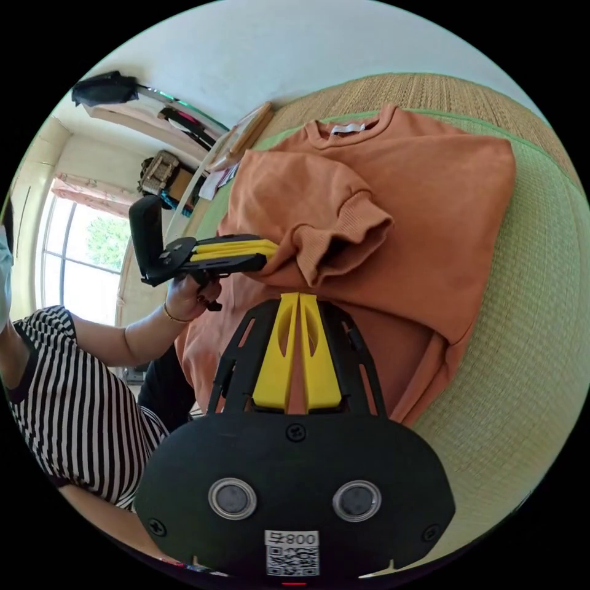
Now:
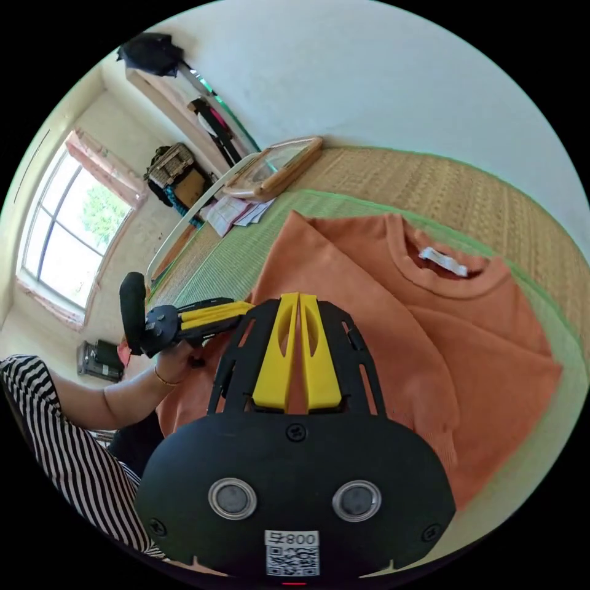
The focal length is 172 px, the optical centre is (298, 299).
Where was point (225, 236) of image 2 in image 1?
[214, 198]
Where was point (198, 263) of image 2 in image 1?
[198, 226]
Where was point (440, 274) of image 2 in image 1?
[344, 136]
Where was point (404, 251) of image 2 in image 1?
[318, 137]
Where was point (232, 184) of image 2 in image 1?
[212, 161]
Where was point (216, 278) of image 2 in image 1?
[210, 225]
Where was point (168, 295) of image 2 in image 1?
hidden
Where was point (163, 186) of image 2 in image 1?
[158, 192]
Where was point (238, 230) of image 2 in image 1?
[222, 189]
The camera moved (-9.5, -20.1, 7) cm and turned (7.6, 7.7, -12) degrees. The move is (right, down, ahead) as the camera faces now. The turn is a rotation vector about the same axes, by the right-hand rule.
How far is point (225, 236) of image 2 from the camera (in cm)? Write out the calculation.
In image 1: (214, 198)
Lens distortion: too large to triangulate
Depth by eye ≈ 54.2 cm
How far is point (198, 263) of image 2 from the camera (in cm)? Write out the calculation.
In image 1: (198, 226)
Lens distortion: too large to triangulate
Depth by eye ≈ 56.3 cm
